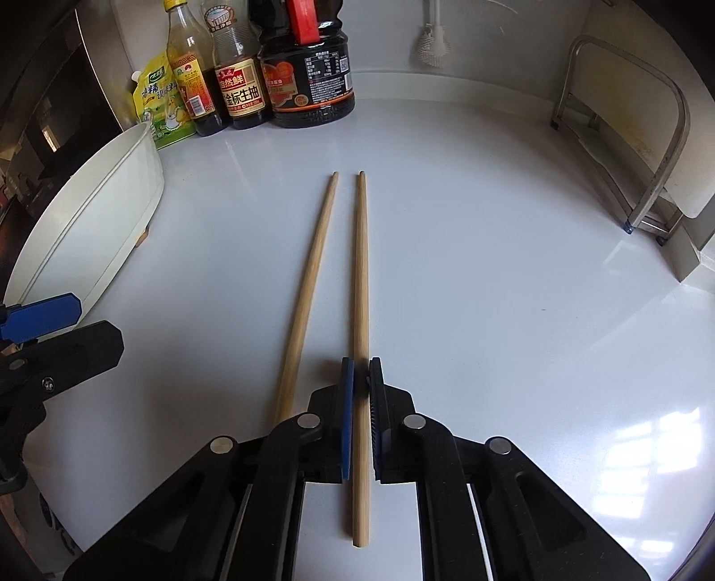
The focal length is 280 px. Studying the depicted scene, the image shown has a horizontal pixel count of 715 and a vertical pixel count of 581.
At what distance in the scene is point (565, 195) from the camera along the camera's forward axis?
18.1 cm

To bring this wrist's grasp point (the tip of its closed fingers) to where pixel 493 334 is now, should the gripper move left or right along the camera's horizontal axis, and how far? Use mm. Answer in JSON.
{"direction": "right", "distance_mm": 69}

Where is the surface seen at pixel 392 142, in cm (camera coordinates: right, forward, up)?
(3.1, 22.4, 15.2)

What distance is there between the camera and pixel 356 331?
5.35 inches

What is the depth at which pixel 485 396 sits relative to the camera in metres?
0.12

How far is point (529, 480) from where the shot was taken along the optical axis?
0.164 ft

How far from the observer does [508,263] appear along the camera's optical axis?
151 mm

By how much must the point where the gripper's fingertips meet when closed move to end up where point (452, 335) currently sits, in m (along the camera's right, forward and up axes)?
(0.046, 0.004, 0.021)

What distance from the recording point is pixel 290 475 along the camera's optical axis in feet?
0.18

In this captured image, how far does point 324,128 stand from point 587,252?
0.914 feet

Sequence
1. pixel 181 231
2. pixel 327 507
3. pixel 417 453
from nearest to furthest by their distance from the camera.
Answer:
pixel 417 453 < pixel 327 507 < pixel 181 231

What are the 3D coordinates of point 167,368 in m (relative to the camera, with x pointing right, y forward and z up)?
(-0.117, 0.135, -0.039)

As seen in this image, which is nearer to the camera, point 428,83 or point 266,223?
point 266,223

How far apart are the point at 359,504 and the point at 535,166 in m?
0.30

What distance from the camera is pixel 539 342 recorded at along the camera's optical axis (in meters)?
0.12

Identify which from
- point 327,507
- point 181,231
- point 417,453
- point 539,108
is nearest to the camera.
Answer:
point 417,453

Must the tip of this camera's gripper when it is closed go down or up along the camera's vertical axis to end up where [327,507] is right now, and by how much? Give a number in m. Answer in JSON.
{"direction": "down", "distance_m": 0.054}

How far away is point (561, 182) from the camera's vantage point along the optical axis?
191mm

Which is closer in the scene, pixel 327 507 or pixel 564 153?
pixel 327 507

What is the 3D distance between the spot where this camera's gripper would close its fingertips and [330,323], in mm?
34

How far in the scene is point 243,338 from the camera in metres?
0.14

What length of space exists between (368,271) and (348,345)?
0.04m

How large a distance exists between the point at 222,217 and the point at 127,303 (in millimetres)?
108

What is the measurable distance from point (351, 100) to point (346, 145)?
0.09 metres

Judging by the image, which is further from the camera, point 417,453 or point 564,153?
point 564,153

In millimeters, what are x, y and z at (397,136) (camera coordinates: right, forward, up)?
(38, 230, 163)

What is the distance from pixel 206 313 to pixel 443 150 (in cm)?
23.4
